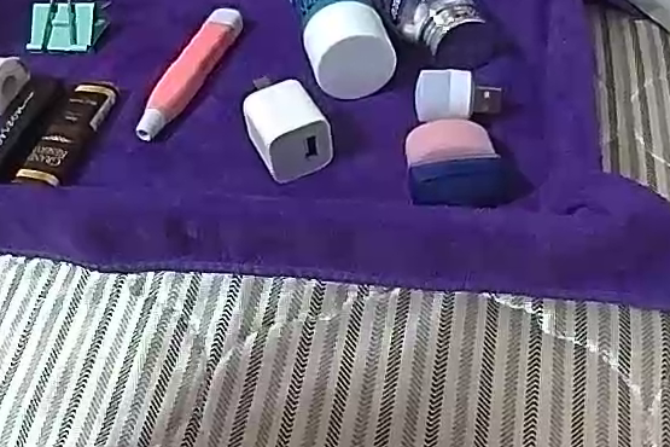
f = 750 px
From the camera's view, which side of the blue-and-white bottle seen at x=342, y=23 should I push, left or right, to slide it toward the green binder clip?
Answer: right
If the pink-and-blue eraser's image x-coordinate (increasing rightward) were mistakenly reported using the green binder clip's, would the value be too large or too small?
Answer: too small
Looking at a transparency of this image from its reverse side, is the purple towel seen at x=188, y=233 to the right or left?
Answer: right
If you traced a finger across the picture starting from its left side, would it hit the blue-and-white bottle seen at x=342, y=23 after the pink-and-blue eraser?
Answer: no
